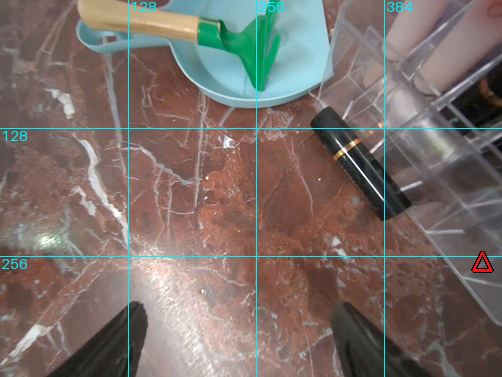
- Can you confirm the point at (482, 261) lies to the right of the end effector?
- Yes.
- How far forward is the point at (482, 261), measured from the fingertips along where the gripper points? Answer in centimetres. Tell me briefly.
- 3.6 cm along the approach axis.
